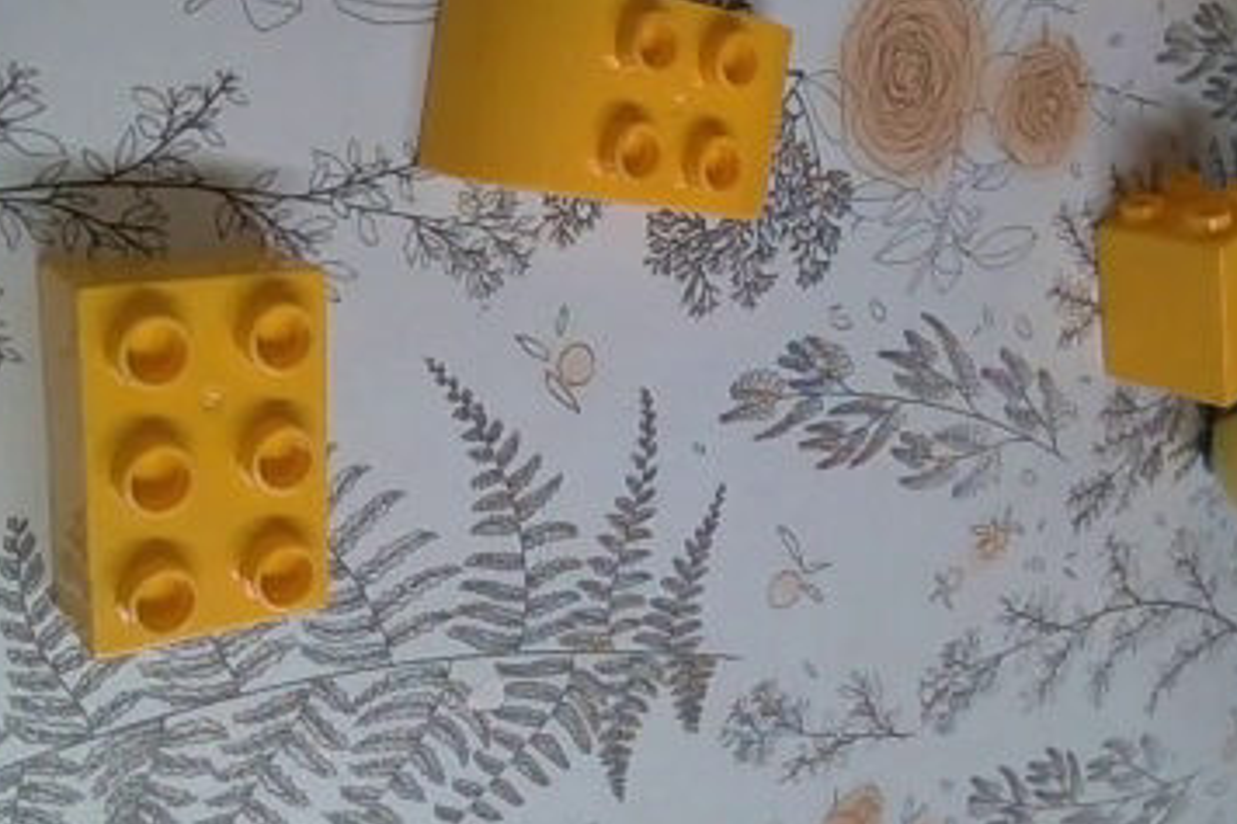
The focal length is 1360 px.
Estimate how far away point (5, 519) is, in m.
0.177
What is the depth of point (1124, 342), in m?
0.314
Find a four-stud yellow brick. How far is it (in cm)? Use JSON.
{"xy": [571, 85], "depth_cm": 19.5}
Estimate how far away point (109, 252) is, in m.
0.179
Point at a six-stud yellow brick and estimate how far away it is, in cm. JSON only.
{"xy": [185, 370], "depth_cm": 16.4}
